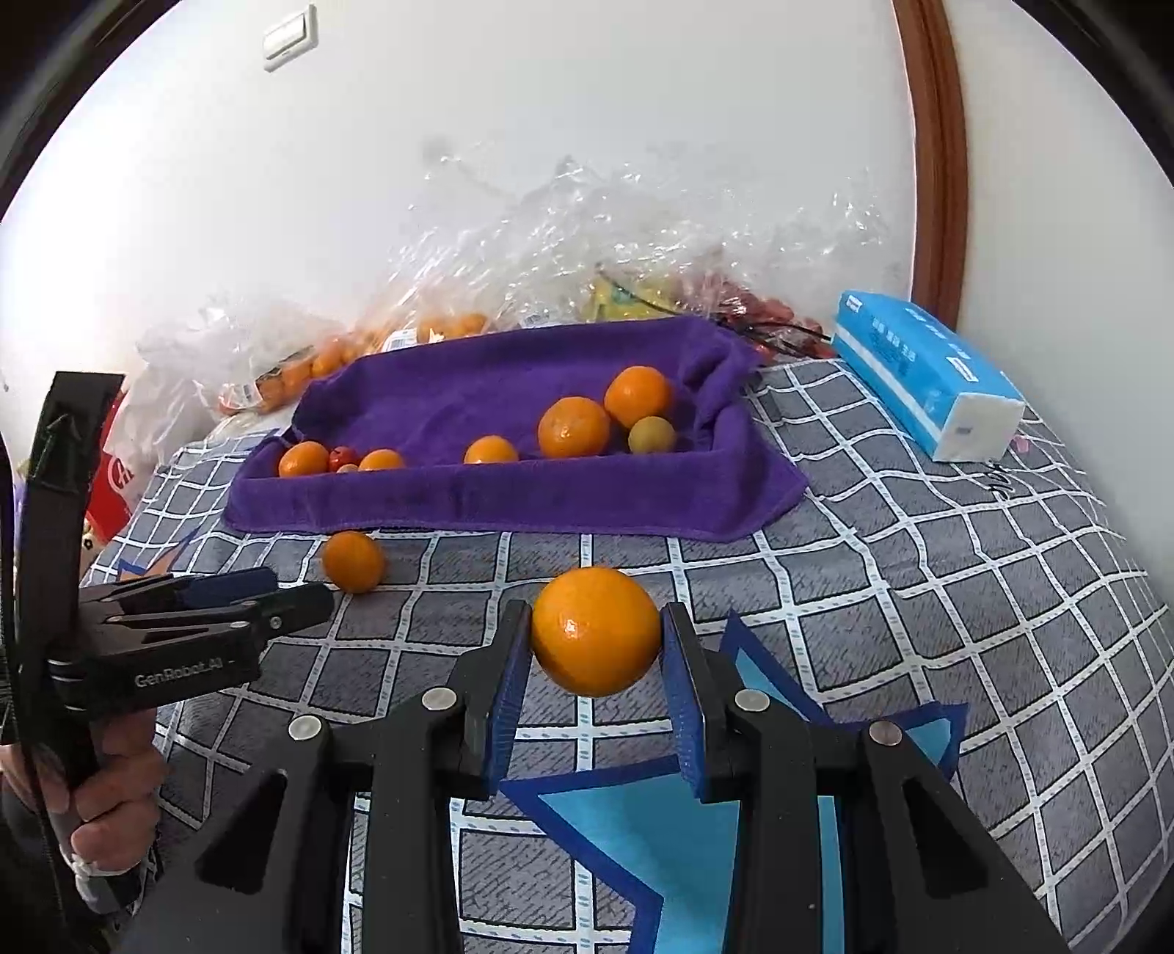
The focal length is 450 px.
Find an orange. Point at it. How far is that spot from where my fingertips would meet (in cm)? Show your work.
Where the fingertips would meet: at (599, 624), depth ~ 12.9 cm
Orange: at (594, 630), depth ~ 10.4 cm
Forward = object depth - fingertip depth = 10.4 - 12.9 = -2.5 cm
Right of the fingertips ~ -0.1 cm
Down from the fingertips ~ -0.6 cm
Total distance = sqrt(forward**2 + right**2 + down**2) = sqrt((-2.5)**2 + (-0.1)**2 + (-0.6)**2) = 2.6 cm
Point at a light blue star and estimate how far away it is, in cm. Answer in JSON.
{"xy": [704, 843], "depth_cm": 10.8}
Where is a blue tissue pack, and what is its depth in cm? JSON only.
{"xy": [924, 370], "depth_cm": 22.3}
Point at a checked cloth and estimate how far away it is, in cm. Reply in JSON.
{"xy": [916, 587], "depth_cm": 16.6}
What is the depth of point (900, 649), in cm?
14.0
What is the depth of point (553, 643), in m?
0.106
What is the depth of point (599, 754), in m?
0.140
